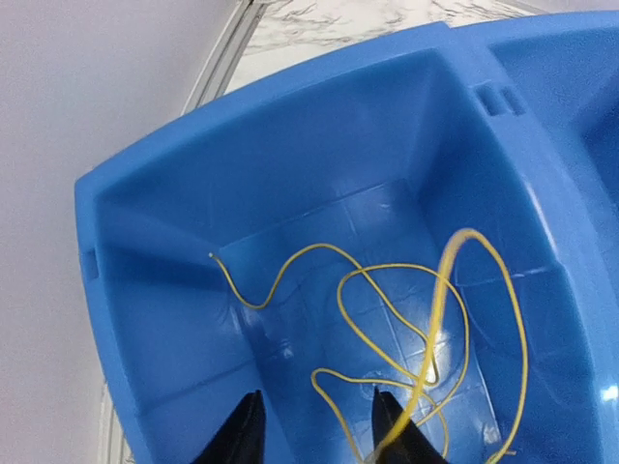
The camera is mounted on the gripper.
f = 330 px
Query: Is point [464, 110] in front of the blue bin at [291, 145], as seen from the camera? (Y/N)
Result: Y
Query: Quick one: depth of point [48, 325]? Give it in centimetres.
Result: 18.4
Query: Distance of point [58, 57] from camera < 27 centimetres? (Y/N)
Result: Y
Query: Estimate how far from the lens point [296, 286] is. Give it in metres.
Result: 0.192
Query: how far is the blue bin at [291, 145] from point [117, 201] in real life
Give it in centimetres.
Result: 7.2
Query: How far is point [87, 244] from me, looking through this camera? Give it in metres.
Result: 0.097
